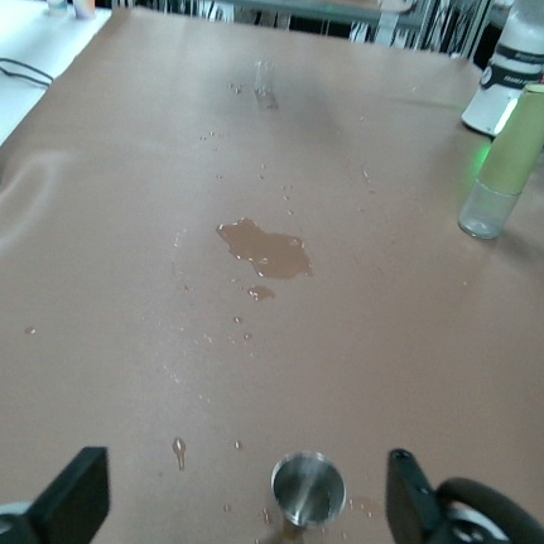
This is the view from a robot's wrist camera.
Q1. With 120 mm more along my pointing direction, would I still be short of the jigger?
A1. yes

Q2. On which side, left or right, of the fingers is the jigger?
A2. right

